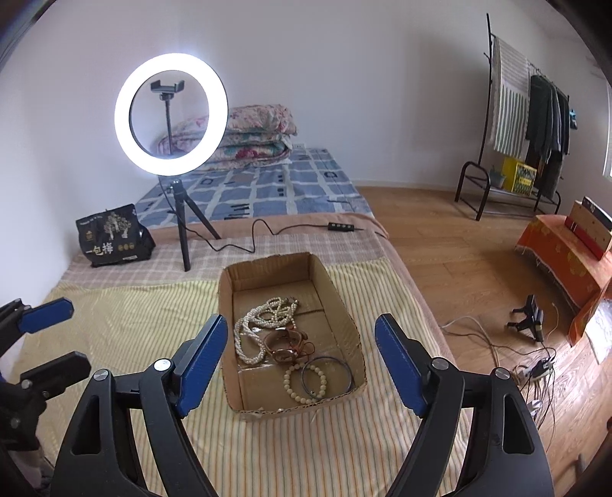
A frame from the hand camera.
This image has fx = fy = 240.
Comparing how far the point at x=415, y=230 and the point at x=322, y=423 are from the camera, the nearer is the point at x=322, y=423.
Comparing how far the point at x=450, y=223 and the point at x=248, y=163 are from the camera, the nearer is the point at x=248, y=163.
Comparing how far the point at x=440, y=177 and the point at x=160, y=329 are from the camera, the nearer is the point at x=160, y=329.
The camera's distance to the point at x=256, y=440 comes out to 8.9 inches.
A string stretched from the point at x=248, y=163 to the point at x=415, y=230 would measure 39.3 inches.
